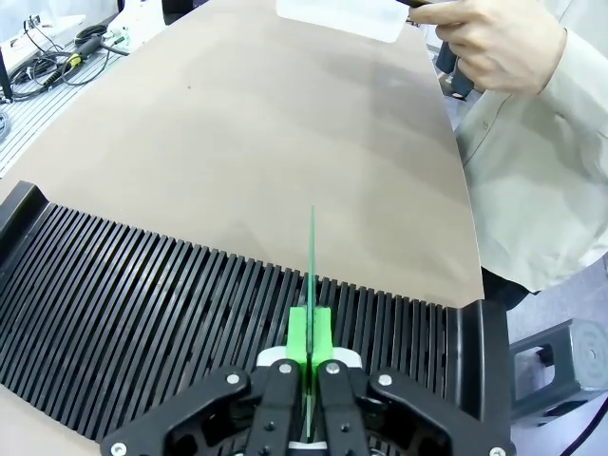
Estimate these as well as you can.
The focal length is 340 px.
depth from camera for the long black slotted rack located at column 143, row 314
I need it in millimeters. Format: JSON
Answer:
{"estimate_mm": 236}
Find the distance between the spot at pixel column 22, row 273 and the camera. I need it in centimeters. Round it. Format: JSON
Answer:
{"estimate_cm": 23}
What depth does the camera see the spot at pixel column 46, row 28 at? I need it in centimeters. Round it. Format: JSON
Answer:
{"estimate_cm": 83}
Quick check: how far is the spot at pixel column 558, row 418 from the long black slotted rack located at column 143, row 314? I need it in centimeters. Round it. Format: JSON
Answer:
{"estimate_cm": 160}
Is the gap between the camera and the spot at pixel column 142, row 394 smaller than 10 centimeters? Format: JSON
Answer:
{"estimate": false}
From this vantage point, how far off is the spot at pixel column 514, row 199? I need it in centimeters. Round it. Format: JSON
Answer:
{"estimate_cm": 39}
